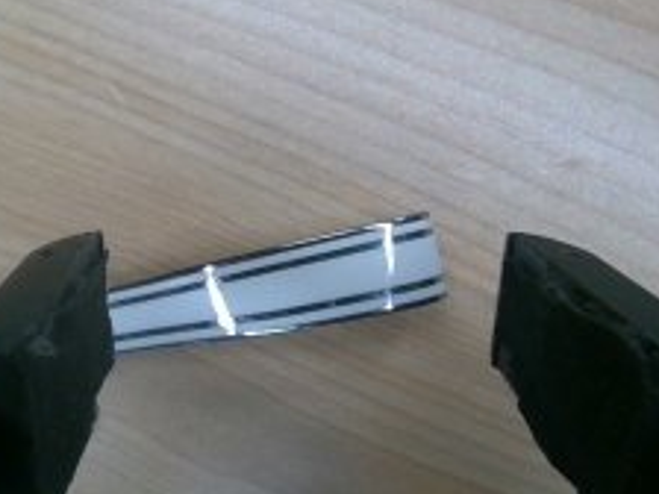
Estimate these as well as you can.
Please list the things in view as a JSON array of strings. ["white strip with dark stripes", "wood-grain surface", "two black gripper fingers"]
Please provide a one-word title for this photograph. Strip
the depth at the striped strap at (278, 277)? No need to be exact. ~128 millimeters
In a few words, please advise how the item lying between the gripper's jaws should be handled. Grasp gently across its narrow width.
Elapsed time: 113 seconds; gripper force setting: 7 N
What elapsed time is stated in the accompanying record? The stated elapsed time is 113 seconds.
